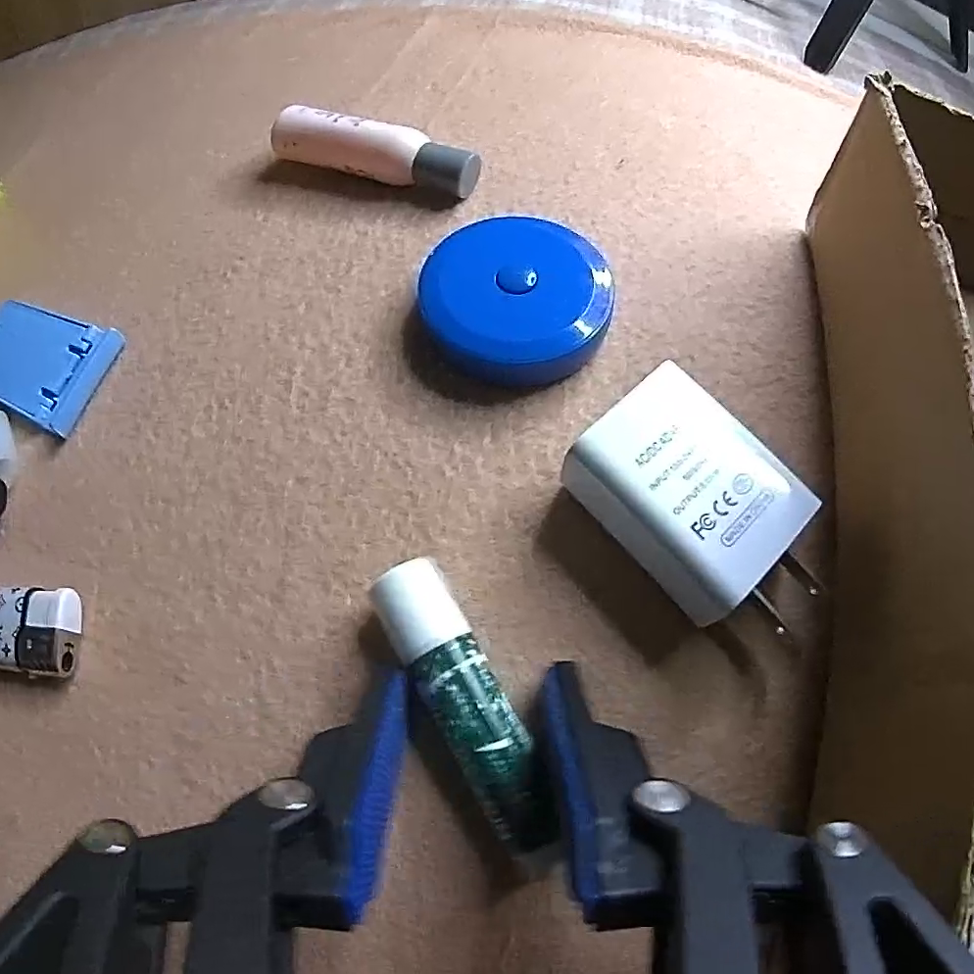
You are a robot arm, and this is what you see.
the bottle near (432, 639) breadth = 14 mm
